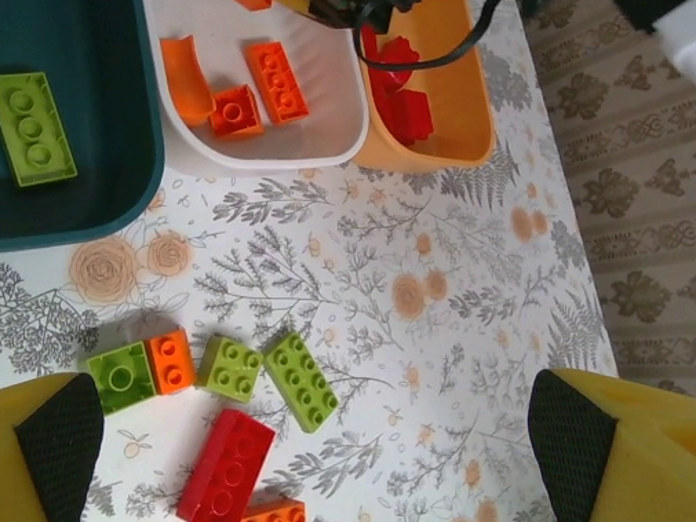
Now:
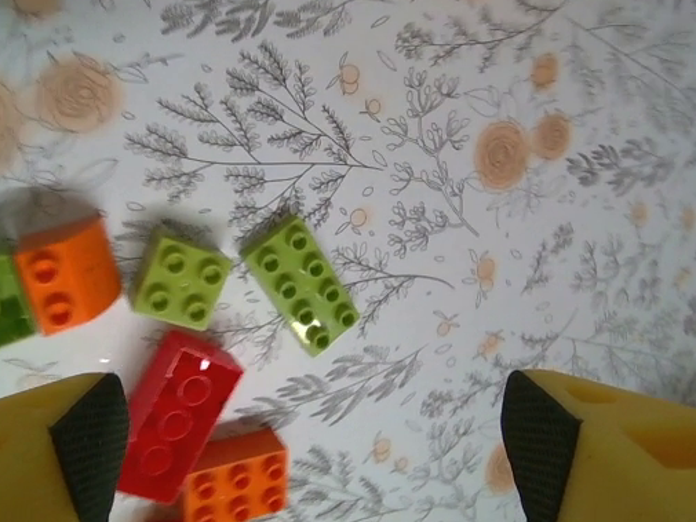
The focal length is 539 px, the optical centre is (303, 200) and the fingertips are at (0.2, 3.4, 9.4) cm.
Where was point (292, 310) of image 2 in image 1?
[297, 395]
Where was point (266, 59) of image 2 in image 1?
[268, 235]
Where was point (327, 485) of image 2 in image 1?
out of view
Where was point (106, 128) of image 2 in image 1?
[183, 274]
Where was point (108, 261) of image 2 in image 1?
[188, 355]
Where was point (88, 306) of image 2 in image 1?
[186, 378]
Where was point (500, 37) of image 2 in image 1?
[395, 224]
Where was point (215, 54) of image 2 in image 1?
[241, 232]
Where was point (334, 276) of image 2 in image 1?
[320, 372]
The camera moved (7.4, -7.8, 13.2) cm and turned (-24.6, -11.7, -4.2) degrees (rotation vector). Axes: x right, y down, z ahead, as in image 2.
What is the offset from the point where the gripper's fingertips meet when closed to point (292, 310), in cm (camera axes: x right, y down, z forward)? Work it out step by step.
Match in image 1: (297, 395)
Lens distortion: small
With the camera's turn undone = (297, 395) rotated by (24.6, 11.7, 4.2) degrees = (402, 159)
Shift in y = 159 − 310 = -151 px
Pixels from centre = 159 − 200 = -41 px
Depth = (focal length × move down − pixels from centre × move ahead) ÷ shift = (539 × (-7.8) − (-41) × 13.2) ÷ (-151) = (-4204.2 − (-541.2)) ÷ (-151) = -3663 ÷ (-151) = 24.3 cm
Right of the camera = (x − centre x) × depth ÷ focal length = (292 − 303) × 24.3 ÷ 539 = -0.5 cm
Down from the camera = (y − centre y) × depth ÷ focal length = (310 − 200) × 24.3 ÷ 539 = 5.0 cm
From the fingertips = (right, down, depth) − fingertips = (-0.5, 5.0, 24.3) − (0.2, 3.4, 9.4) = (-0.7, 1.6, 14.9) cm
Between the fingers? no
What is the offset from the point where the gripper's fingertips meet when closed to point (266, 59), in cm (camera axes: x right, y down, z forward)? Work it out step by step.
Match in image 1: (268, 235)
Lens distortion: small
With the camera's turn undone = (268, 235) rotated by (24.6, 11.7, 4.2) degrees = (388, -6)
Shift in x = 388 − 266 = 122 px
Pixels from centre = 388 − 303 = 85 px
Depth = (focal length × move right − pixels from centre × move ahead) ÷ shift = (539 × 7.4 − 85 × 13.2) ÷ 122 = (3988.6 − 1122) ÷ 122 = 2866.6 ÷ 122 = 23.5 cm
Right of the camera = (x − centre x) × depth ÷ focal length = (266 − 303) × 23.5 ÷ 539 = -1.6 cm
Down from the camera = (y − centre y) × depth ÷ focal length = (59 − 200) × 23.5 ÷ 539 = -6.1 cm
From the fingertips = (right, down, depth) − fingertips = (-1.6, -6.1, 23.5) − (0.2, 3.4, 9.4) = (-1.8, -9.5, 14.1) cm
Between the fingers? no
